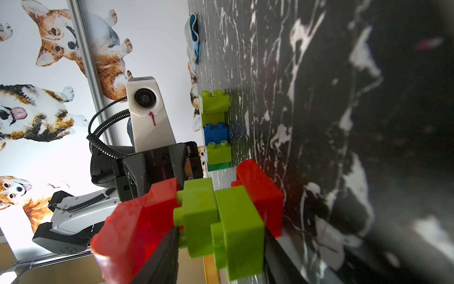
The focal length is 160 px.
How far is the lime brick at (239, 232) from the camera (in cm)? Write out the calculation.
True size ≈ 2.4 cm
Edge pixels: (211, 236), (264, 229)
Size in pixels = sqrt((264 - 211)^2 + (236 - 229)^2) = 53 px
Depth = focal length * true size / size in pixels = 160 * 2.4 / 53 = 7.2 cm
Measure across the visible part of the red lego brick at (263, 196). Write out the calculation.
True size ≈ 4.3 cm
Edge pixels: (237, 166), (282, 219)
Size in pixels = sqrt((282 - 237)^2 + (219 - 166)^2) = 70 px
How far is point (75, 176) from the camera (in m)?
0.762
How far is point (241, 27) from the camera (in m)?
0.114
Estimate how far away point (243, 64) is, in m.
0.118
